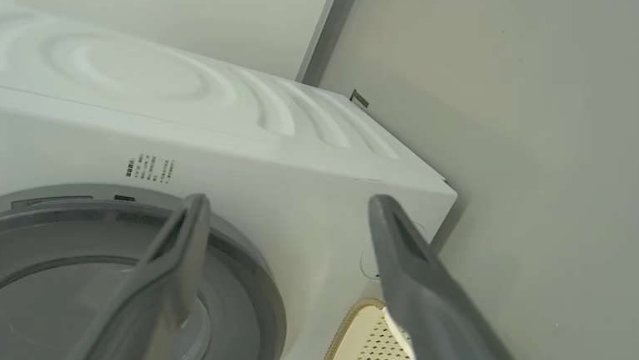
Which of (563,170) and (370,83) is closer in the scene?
(563,170)

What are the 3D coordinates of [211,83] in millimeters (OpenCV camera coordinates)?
(-180, -161, 666)

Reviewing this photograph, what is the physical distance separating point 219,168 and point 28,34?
0.379 meters

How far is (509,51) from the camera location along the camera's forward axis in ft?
1.873

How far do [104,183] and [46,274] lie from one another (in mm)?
128

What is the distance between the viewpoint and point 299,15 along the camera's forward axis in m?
0.958

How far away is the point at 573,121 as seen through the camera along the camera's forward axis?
18.62 inches

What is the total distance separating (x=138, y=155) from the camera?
40.5 centimetres

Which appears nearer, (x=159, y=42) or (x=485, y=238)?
(x=485, y=238)

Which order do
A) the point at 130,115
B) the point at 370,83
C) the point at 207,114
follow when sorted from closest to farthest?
the point at 130,115 < the point at 207,114 < the point at 370,83

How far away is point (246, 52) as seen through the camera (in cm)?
96.2

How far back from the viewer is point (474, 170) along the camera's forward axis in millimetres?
588

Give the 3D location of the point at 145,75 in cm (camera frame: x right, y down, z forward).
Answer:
(-25.7, -15.6, 58.3)

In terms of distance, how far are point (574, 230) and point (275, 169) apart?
32.5 centimetres

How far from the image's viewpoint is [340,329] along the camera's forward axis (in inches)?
22.50

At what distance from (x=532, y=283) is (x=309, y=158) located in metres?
0.292

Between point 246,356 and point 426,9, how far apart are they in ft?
2.127

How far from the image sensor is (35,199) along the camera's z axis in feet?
1.239

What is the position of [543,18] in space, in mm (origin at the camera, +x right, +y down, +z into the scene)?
(271, -195, 529)

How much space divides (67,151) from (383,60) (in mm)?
637

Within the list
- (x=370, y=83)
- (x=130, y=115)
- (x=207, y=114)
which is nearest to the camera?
(x=130, y=115)

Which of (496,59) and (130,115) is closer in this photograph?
(130,115)

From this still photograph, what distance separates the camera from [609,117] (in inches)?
17.32
